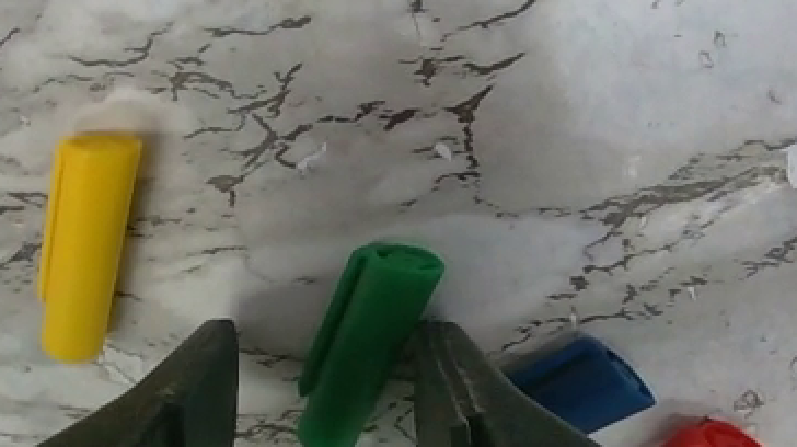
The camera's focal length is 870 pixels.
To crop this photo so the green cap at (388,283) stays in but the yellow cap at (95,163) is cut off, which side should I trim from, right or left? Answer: Left.
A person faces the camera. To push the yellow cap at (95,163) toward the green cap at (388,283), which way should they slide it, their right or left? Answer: Left.
